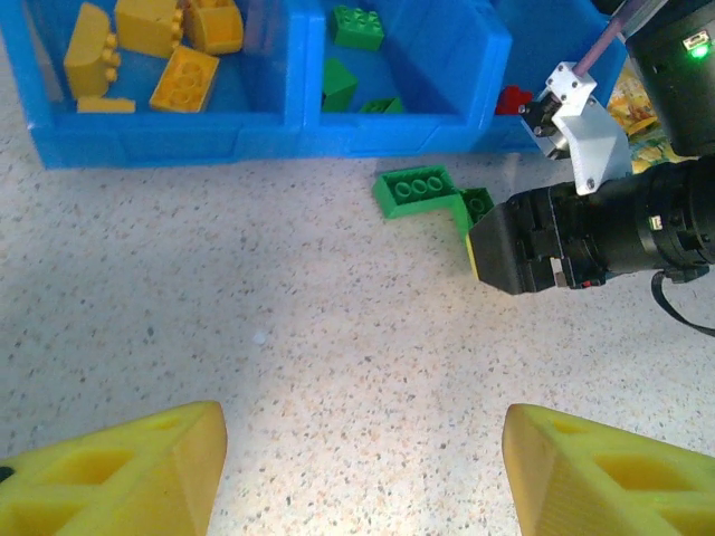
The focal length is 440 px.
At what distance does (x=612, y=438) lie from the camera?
7.3 centimetres

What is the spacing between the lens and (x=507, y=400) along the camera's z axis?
1.031 ft

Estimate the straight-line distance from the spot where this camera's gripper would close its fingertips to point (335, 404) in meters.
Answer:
0.19

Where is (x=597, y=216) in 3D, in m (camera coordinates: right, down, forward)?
(0.139, -0.030, 0.251)

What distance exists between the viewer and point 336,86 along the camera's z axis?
1.150 ft

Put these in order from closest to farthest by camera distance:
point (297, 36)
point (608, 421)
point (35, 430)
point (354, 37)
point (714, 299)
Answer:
point (35, 430), point (297, 36), point (608, 421), point (354, 37), point (714, 299)

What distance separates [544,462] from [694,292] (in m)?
0.49

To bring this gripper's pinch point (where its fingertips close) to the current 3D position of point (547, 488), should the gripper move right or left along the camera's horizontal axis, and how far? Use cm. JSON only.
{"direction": "right", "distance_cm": 3.1}

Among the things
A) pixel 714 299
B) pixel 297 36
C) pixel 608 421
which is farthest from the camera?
pixel 714 299

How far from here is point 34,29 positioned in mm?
222

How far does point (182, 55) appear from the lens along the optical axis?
32.4 cm

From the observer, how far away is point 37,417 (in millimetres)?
218

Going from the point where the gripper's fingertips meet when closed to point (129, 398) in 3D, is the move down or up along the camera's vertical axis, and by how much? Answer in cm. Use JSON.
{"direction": "down", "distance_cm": 3.7}

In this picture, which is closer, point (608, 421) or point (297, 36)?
point (297, 36)

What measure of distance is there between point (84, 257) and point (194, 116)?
0.356ft

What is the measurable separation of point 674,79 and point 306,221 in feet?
0.75

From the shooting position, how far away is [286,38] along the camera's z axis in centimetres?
25.9

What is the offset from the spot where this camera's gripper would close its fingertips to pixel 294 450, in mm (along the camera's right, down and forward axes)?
(-38, 72, 158)

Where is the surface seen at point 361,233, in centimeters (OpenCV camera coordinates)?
(0.3, -2.6, 33.7)

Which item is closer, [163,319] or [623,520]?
[623,520]

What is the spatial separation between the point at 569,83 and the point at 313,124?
160 mm

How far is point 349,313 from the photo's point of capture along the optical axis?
0.30 metres

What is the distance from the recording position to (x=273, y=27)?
27.7cm

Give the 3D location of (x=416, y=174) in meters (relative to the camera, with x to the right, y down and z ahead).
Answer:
(0.049, -0.077, 0.360)

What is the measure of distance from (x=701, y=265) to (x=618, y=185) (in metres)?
0.06

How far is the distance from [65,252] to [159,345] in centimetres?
8.1

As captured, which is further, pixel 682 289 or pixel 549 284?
pixel 682 289
